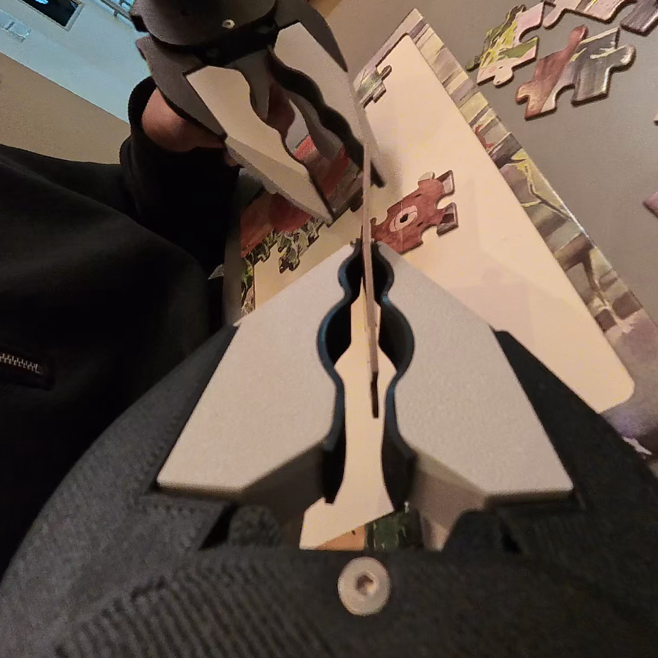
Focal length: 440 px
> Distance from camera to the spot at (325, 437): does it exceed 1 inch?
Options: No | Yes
Yes
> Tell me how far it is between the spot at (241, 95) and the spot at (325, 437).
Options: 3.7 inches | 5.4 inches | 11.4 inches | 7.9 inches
7.9 inches
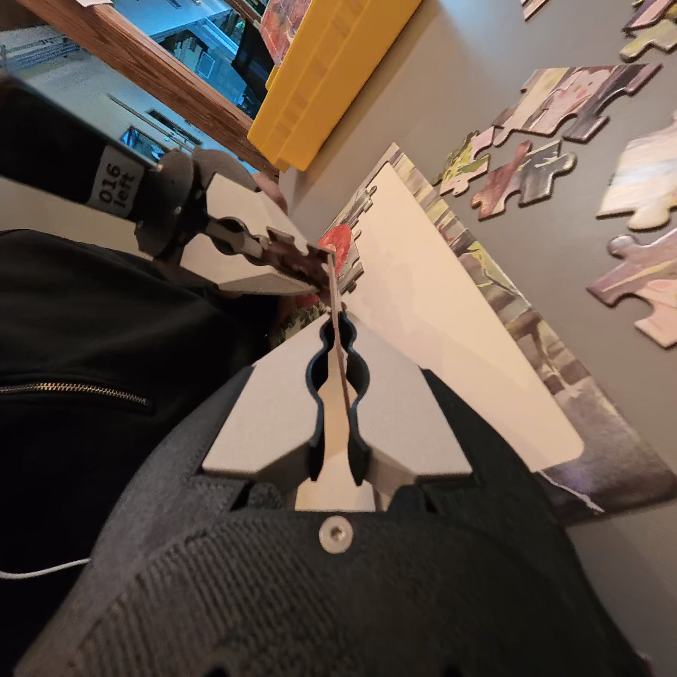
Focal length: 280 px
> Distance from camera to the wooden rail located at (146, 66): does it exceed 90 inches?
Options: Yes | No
No
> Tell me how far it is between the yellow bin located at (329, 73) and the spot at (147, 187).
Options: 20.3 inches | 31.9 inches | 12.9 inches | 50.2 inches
12.9 inches
